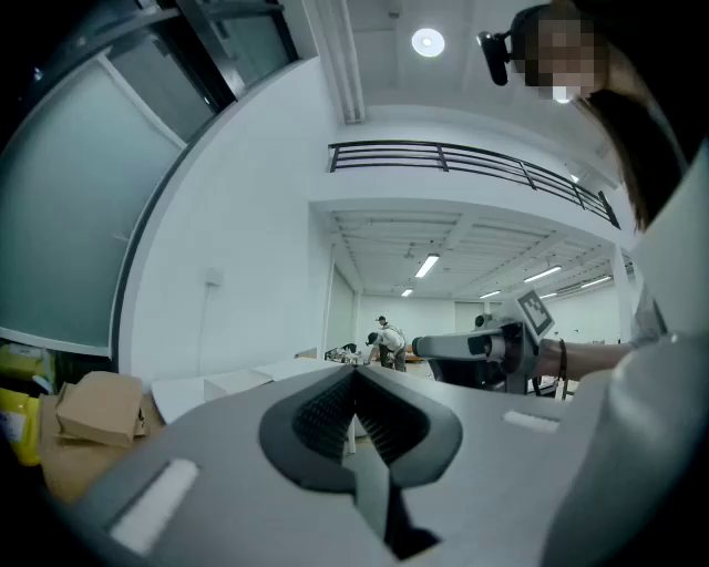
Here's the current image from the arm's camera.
Now find how far the spot at pixel column 305, row 138 is from the spot at pixel column 328, row 255. Use feet. Return JSON.
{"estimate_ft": 5.3}
i need the depth for the spot at pixel column 326, row 182
Use feet. Return JSON.
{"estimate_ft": 5.8}
Give the depth of the spot at pixel column 419, row 230 relative to the camera. Use feet. Return JSON.
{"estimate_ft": 8.2}
Hey, which is nearer the camera, the spot at pixel column 468, row 294 or the spot at pixel column 328, row 255? Return JSON.
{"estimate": "spot at pixel column 328, row 255"}
Checking: how far is the spot at pixel column 419, row 230 from the spot at pixel column 468, row 294? Use feet. Return JSON.
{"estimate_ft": 13.1}
